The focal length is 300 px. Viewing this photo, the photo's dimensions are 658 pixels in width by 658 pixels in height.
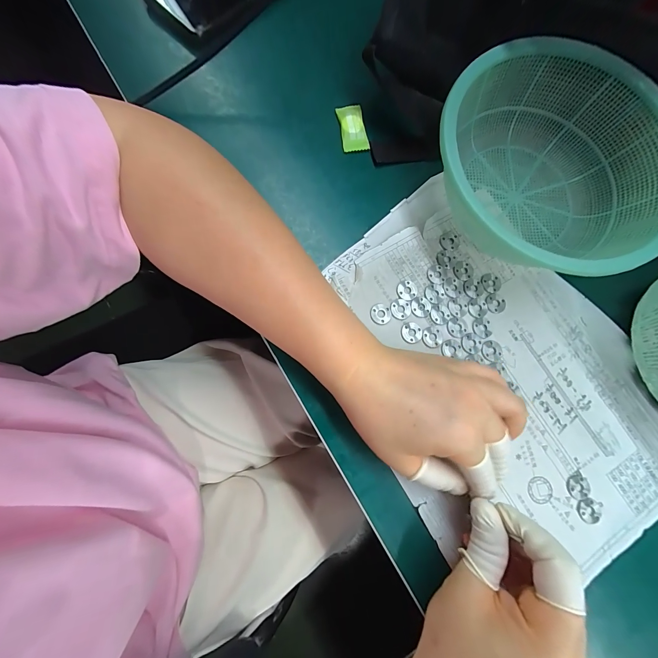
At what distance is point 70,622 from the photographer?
0.19m

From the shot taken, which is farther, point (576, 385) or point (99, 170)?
point (576, 385)

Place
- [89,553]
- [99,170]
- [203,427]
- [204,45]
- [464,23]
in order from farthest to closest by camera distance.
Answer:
[203,427], [204,45], [464,23], [89,553], [99,170]

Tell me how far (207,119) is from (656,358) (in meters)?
0.44

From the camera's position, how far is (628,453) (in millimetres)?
237

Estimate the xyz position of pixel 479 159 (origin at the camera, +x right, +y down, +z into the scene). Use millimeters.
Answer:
(140, -158, 280)

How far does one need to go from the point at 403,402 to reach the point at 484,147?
260mm

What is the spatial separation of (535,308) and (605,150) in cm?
15.4

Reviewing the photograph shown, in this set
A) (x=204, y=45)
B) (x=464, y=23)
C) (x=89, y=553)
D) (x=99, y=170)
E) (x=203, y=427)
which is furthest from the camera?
(x=203, y=427)

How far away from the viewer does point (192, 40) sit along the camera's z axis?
27.8 centimetres

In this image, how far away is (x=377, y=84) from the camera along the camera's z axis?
26.4cm

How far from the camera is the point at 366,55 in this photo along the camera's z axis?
24.5 cm

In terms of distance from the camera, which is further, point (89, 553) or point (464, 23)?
point (464, 23)

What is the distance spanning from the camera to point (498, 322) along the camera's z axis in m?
0.25

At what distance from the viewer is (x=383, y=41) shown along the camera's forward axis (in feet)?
0.75

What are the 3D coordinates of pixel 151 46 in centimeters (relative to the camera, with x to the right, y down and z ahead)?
(-18.3, -29.0, 30.8)

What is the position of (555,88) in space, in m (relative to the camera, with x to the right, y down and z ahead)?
(0.193, -0.205, 0.255)

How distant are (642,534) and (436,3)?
43.7 cm

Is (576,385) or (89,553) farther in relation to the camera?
(576,385)

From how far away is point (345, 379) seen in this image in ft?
0.60

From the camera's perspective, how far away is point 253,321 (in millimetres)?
204

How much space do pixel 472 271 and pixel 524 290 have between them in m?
0.05

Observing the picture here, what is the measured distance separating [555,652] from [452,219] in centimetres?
28.0
